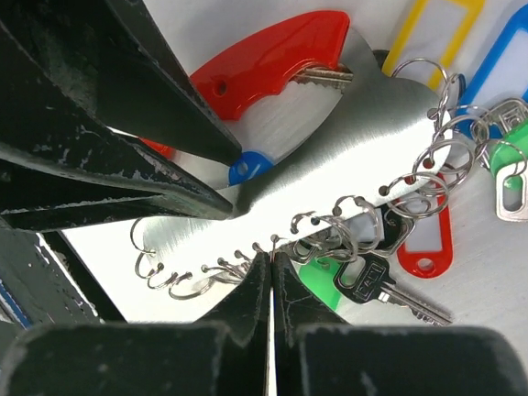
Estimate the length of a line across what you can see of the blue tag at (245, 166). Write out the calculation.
Physical size ≈ 2.0 cm
Endpoints: (228, 174), (265, 157)
Size in the image = √((265 - 228)² + (174 - 157)²) = 41 px
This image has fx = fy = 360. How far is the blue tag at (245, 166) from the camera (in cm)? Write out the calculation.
Depth = focal length · physical size / size in the image = 360 · 2.0 / 41 = 17.6 cm
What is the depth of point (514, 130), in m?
0.127
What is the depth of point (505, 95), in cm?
12.8
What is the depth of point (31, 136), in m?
0.069
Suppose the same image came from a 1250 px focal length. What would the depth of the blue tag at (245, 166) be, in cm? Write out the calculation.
Depth = focal length · physical size / size in the image = 1250 · 2.0 / 41 = 61.0 cm
